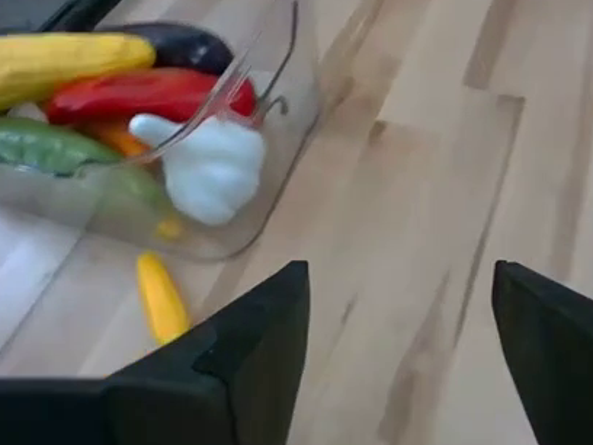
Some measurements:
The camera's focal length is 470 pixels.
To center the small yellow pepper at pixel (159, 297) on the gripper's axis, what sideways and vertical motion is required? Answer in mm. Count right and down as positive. -117, 78
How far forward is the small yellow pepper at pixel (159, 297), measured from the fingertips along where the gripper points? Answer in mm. 118
